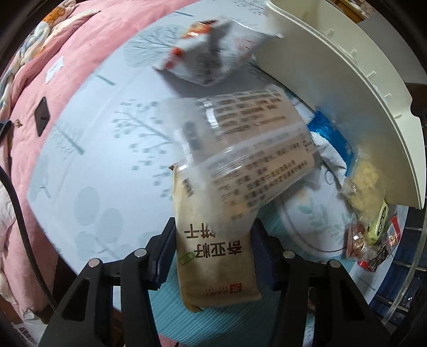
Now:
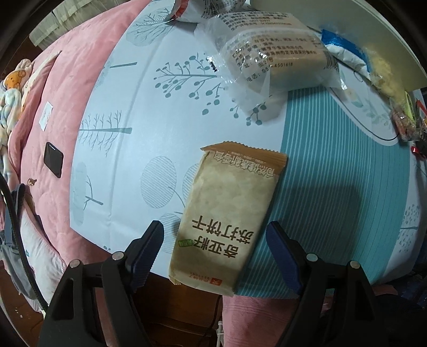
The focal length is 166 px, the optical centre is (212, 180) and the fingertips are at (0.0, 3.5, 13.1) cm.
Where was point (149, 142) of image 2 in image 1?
[89, 172]
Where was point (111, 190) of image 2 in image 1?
[57, 192]
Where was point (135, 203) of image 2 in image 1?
[68, 212]
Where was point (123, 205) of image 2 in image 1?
[62, 207]
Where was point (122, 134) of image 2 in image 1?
[76, 152]
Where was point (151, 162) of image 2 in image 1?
[87, 189]
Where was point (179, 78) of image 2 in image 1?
[132, 123]
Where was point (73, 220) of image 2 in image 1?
[29, 194]
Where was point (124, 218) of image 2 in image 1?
[60, 218]
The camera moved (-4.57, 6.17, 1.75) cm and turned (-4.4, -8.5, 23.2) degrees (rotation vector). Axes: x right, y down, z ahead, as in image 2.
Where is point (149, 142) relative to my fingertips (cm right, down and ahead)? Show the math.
Same point in image 1: (89, 172)
Lens distortion: too large to triangulate
Depth ~ 14.0 cm
Right of the camera ~ -5.7 cm
Down from the camera ~ -3.4 cm
From the fingertips = (right, down, depth) - fingertips = (-5.7, -3.4, 14.0) - (0.0, 3.5, 13.1) = (-5.7, -6.9, 0.9) cm
Between the fingers? no
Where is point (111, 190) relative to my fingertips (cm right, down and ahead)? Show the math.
Same point in image 1: (57, 192)
Lens distortion: too large to triangulate
Depth ~ 14.6 cm
Right of the camera ~ -10.3 cm
Down from the camera ~ 1.1 cm
From the fingertips = (right, down, depth) - fingertips = (-10.3, 1.1, 14.6) - (0.0, 3.5, 13.1) = (-10.3, -2.4, 1.5) cm
Between the fingers? no
